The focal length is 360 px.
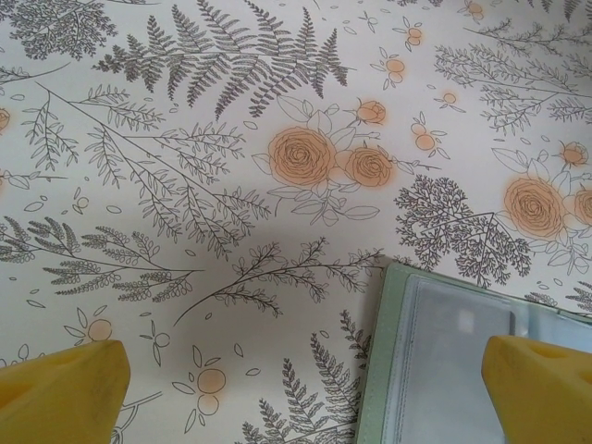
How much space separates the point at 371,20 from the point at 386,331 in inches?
8.50

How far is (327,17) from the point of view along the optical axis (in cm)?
25.4

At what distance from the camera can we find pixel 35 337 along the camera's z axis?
0.541 feet

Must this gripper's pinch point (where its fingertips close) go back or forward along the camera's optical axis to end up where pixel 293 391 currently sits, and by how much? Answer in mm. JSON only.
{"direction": "forward", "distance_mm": 76}

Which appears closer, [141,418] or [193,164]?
[141,418]

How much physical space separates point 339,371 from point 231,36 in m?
0.216

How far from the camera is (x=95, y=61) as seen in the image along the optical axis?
0.720 ft

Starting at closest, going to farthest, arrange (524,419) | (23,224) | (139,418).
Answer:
(524,419)
(139,418)
(23,224)

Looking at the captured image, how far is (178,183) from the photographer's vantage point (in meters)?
0.199

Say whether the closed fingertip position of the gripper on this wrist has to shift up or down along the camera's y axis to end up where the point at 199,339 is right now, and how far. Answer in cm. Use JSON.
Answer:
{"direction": "down", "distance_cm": 2.2}

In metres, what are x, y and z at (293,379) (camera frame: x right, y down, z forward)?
(-0.003, 0.075, 0.172)

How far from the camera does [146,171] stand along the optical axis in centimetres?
19.9

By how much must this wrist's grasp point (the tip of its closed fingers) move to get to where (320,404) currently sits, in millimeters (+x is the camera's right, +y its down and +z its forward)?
(8, 52, 76)

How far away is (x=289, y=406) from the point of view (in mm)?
168

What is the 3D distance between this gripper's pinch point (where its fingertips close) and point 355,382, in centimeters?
9.6

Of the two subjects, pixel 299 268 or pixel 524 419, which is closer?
pixel 524 419

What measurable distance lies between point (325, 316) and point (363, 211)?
6.3 cm

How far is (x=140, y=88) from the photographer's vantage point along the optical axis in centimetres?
21.7

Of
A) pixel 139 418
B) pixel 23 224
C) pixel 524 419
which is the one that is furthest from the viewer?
pixel 23 224

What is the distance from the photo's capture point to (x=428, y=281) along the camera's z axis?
0.619 feet

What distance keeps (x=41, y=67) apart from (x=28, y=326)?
15.1 cm

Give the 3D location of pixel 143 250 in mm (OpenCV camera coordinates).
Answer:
(-80, 14, 184)

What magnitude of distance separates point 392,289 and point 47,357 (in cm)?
14.5

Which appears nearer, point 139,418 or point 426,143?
point 139,418

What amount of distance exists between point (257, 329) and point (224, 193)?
0.247 feet

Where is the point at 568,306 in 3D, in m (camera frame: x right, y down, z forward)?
(0.152, 0.047, 0.201)

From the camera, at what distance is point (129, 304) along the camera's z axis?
0.175 metres
